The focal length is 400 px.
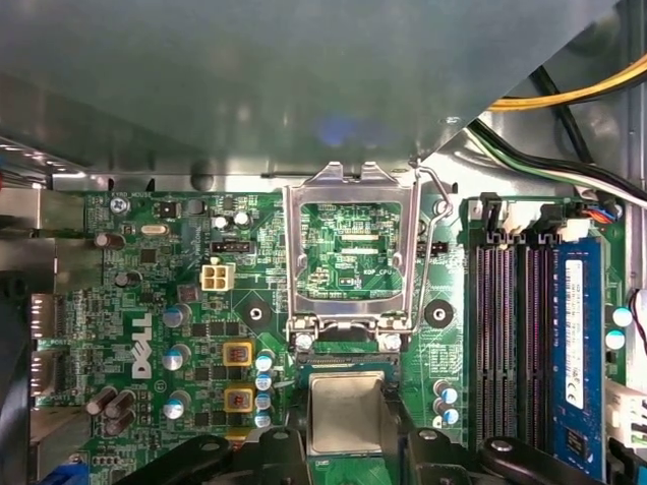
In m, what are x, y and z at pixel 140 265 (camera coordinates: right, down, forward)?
(-0.075, 0.010, 0.163)

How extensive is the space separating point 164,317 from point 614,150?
20.8 cm

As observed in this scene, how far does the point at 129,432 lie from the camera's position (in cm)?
16.1

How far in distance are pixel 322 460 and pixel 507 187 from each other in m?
0.140

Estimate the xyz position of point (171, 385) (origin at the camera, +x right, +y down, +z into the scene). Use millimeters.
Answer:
(-62, 58, 162)

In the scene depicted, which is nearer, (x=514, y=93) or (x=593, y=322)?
(x=593, y=322)

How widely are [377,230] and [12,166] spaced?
0.465 ft

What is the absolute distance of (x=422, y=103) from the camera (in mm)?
89

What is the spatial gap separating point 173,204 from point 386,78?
11.4 centimetres

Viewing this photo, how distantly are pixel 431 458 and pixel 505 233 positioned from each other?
9.4cm

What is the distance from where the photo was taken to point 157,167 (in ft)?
0.512

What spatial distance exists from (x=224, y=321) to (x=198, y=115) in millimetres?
92

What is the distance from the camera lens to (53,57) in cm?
6.9

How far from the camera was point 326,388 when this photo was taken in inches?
6.22

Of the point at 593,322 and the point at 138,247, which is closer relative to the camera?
the point at 593,322

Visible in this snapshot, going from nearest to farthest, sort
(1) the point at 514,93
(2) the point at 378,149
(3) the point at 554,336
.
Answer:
1. (2) the point at 378,149
2. (3) the point at 554,336
3. (1) the point at 514,93

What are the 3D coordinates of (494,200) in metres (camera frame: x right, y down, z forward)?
(0.066, -0.016, 0.156)

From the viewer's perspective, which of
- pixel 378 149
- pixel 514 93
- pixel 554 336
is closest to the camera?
pixel 378 149

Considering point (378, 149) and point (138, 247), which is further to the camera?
point (138, 247)

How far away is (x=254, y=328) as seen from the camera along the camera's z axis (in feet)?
0.538

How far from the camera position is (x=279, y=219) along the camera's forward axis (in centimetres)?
16.5

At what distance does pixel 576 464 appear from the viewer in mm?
144

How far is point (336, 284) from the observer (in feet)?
0.543
